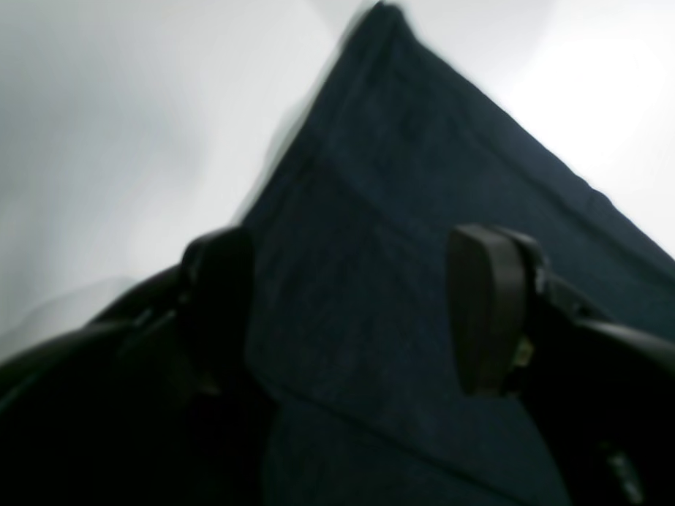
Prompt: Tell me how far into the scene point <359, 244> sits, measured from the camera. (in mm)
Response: 224

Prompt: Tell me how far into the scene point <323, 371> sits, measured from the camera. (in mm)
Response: 199

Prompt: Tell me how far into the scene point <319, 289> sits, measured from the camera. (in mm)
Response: 208

